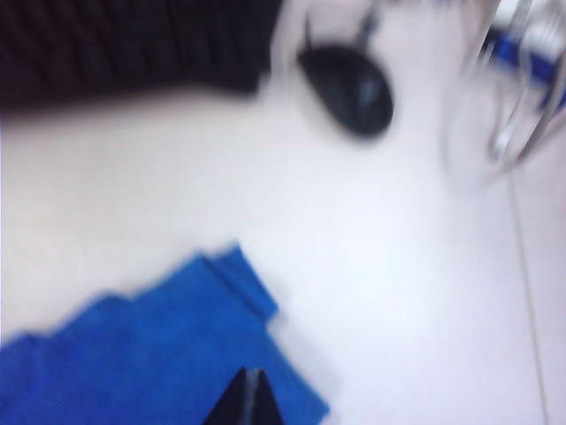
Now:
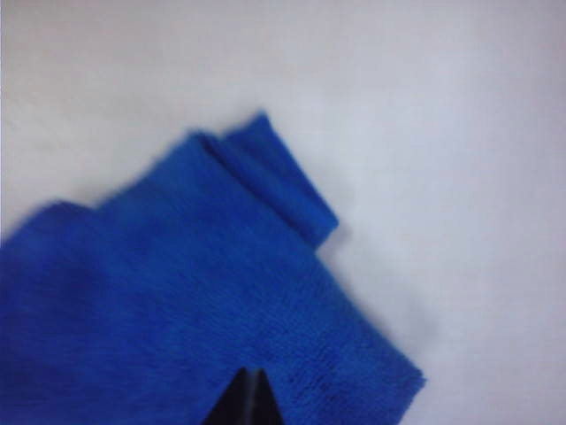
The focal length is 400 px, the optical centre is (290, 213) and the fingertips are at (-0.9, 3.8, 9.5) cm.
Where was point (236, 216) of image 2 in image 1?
[219, 299]
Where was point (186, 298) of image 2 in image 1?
[186, 350]
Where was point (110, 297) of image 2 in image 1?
[139, 348]
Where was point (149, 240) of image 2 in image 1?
[166, 313]
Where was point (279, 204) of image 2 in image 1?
[244, 295]
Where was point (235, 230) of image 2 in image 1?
[218, 308]
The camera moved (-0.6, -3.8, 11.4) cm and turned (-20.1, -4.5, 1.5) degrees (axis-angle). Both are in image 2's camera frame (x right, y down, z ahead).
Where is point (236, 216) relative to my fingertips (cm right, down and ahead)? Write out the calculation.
Match in image 1: (219, 299)
Lens distortion: small
Without the rotation = (219, 299) rotated by (20.1, 4.5, -1.5) degrees = (252, 158)
Disparity in y = 158 - 216 = -58 px
Pixels from centre = 158 - 213 = -55 px
Depth = (focal length * move down - pixels from centre * move ahead) / disparity = (400 * (-3.8) - (-55) * 11.4) / (-58) = (-1520 - (-627)) / (-58) = -893 / (-58) = 15.4 cm
Right of the camera = (x - centre x) * depth / focal length = (236 - 290) * 15.4 / 400 = -2.1 cm
Down from the camera = (y - centre y) * depth / focal length = (216 - 213) * 15.4 / 400 = 0.1 cm
From the fingertips = (right, down, depth) - fingertips = (-2.1, 0.1, 15.4) - (-0.9, 3.8, 9.5) = (-1.2, -3.7, 5.9) cm
Between the fingers? no
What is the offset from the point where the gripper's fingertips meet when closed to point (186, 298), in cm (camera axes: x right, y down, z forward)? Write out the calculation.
Match in image 1: (186, 350)
Lens distortion: small
Without the rotation = (186, 350) rotated by (20.1, 4.5, -1.5) degrees = (225, 206)
Disparity in y = 206 - 298 = -92 px
Pixels from centre = 206 - 213 = -7 px
Depth = (focal length * move down - pixels from centre * move ahead) / disparity = (400 * (-3.8) - (-7) * 11.4) / (-92) = (-1520 - (-79.8)) / (-92) = -1440.2 / (-92) = 15.7 cm
Right of the camera = (x - centre x) * depth / focal length = (186 - 290) * 15.7 / 400 = -4.1 cm
Down from the camera = (y - centre y) * depth / focal length = (298 - 213) * 15.7 / 400 = 3.3 cm
From the fingertips = (right, down, depth) - fingertips = (-4.1, 3.3, 15.7) - (-0.9, 3.8, 9.5) = (-3.2, -0.5, 6.2) cm
Between the fingers? no
